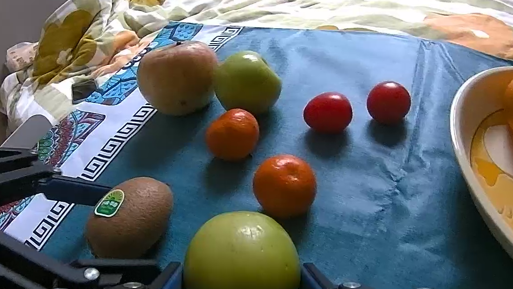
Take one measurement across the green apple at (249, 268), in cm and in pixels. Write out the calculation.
Real span ≈ 4.6 cm
Endpoints: (184, 268), (299, 268)
Span in pixels = 299 - 184 = 115 px
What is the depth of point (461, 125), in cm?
17.6
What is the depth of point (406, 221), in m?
0.177
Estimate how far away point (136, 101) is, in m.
0.345
